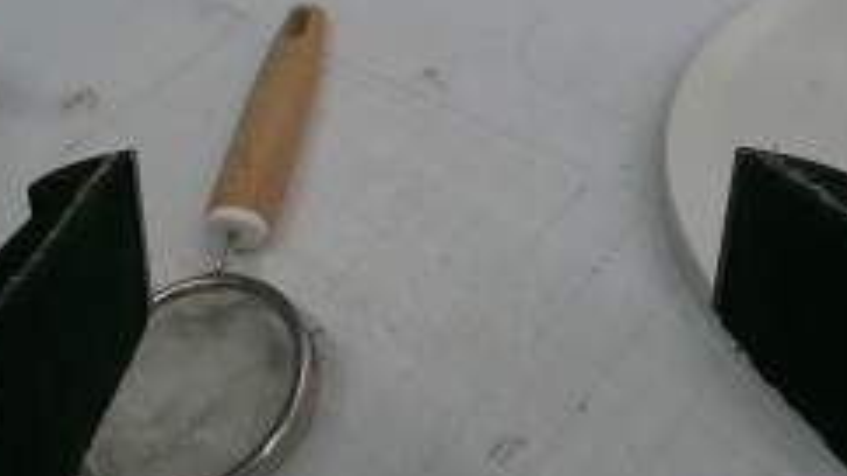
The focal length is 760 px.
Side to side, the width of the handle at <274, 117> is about 21 millimeters.
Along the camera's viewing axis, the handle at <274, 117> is 270 millimeters out.
